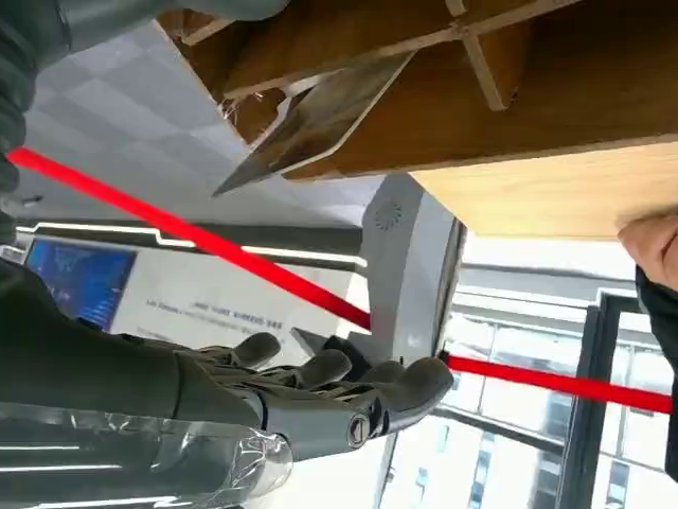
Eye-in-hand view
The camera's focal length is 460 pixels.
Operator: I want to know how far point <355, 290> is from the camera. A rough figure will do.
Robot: Roughly 11 ft from the viewpoint.
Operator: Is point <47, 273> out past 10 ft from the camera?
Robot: Yes.
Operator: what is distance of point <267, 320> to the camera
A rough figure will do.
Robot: Point <267, 320> sits about 12 ft away.
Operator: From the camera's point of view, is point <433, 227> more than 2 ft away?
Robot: Yes.
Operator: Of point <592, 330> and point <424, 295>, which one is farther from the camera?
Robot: Point <592, 330> is more distant.
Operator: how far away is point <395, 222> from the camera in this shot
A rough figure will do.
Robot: Around 4 ft.
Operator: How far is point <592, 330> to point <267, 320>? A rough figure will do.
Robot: The distance is about 8 ft.
